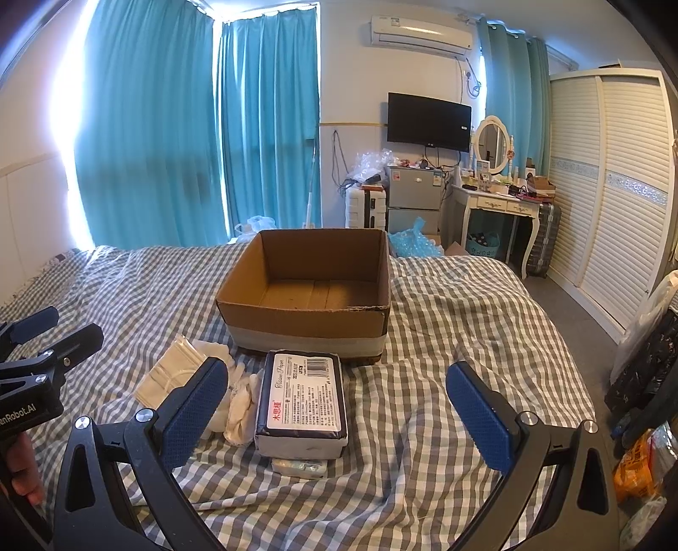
(1) Which is nearest the camera out of the checked bed near column 445, row 339 and the small fridge near column 413, row 199? Answer in a sentence.
Solution: The closer one is the checked bed.
(2) What's the depth of the dark tissue pack near column 302, row 405 in this frame? Tell me briefly.
Solution: About 0.22 meters.
(3) Which of the spot at column 178, row 125 and the small flat packet near column 300, row 465 is the camera farther from? Answer in a sentence.
Solution: The spot at column 178, row 125 lies farther out.
(4) Compared to the spot at column 373, row 479, how much farther from the lens is the dressing table near column 500, row 204? Tell me briefly.
Solution: Roughly 1.46 meters.
(5) Give me the range from the camera to the suitcase near column 367, row 208. Answer in a sentence.
Solution: The depth is 1.77 meters.
(6) How far into the scene is the spot at column 204, row 182, counting from the camera? Answer in a sentence.
Solution: I'd say 1.80 meters.
(7) The spot at column 317, row 175 — depth? Tell me briefly.
Solution: Roughly 2.11 meters from the viewpoint.
(8) Which has the larger distance to the camera, the spot at column 384, row 196 or the spot at column 413, row 274? Answer in a sentence.
Solution: The spot at column 384, row 196 lies farther out.
